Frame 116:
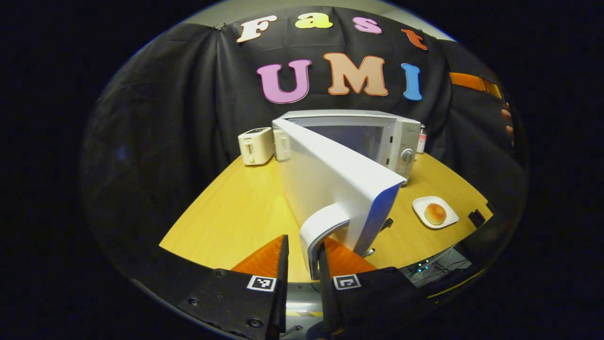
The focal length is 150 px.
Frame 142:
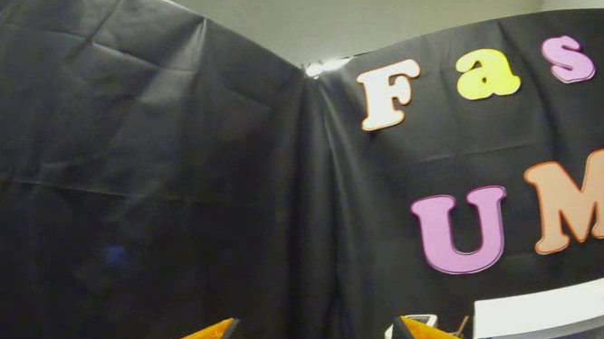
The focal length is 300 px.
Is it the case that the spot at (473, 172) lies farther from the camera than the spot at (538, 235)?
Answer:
Yep.
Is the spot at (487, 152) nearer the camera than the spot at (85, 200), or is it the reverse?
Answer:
The spot at (85, 200).
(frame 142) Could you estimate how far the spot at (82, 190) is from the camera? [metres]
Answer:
~0.427 m.
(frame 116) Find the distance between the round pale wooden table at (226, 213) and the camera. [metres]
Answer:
~0.383 m.
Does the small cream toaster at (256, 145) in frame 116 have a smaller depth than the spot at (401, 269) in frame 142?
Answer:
Yep.
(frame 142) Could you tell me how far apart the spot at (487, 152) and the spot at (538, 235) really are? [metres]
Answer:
~0.358 m.
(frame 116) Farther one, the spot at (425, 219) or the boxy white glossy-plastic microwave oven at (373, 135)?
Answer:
The boxy white glossy-plastic microwave oven at (373, 135).
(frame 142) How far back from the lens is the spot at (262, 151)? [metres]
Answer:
~0.907 m.
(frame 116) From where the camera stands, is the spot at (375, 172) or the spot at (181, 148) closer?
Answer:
The spot at (375, 172).
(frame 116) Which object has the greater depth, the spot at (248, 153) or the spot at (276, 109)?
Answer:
The spot at (276, 109).
